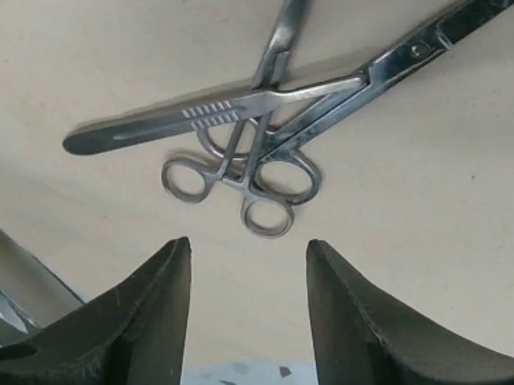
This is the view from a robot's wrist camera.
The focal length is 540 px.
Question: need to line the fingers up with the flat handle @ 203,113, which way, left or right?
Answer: left

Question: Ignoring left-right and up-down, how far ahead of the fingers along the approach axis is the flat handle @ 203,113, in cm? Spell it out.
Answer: six centimetres

